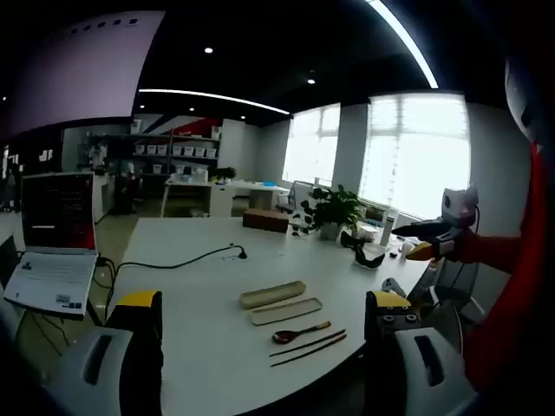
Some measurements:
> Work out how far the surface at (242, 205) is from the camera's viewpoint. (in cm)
503.6 centimeters
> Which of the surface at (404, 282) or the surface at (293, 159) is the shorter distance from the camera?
The surface at (404, 282)
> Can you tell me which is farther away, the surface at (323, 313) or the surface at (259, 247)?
The surface at (259, 247)
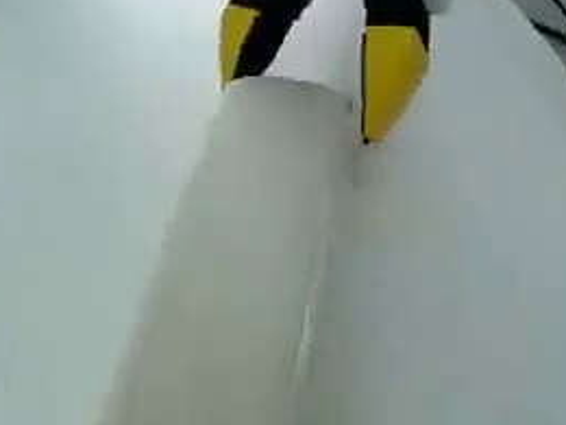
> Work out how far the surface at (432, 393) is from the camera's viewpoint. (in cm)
16.4 centimeters
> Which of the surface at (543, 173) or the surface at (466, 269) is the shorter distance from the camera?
The surface at (466, 269)
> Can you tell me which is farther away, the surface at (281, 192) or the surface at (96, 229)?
The surface at (96, 229)
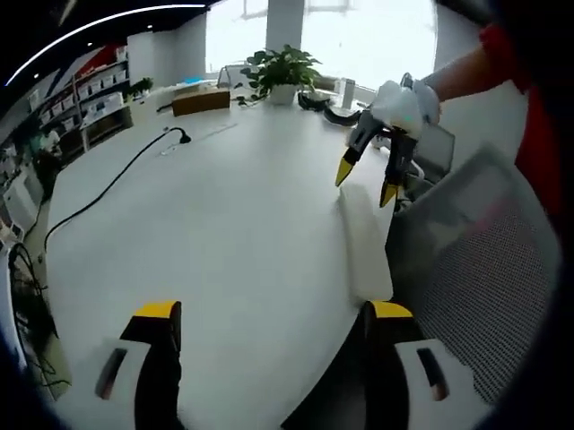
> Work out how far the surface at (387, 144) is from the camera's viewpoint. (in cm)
56.1 centimeters
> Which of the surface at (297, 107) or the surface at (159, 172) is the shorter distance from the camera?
The surface at (159, 172)
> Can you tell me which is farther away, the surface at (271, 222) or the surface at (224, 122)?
The surface at (224, 122)
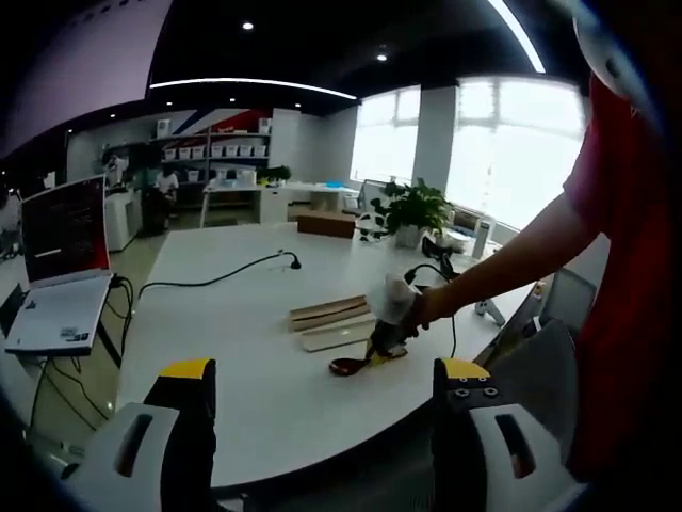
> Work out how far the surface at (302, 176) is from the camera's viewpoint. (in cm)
602.2 centimeters
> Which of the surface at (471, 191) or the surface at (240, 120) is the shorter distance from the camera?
The surface at (471, 191)
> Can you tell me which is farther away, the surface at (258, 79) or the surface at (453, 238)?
The surface at (258, 79)
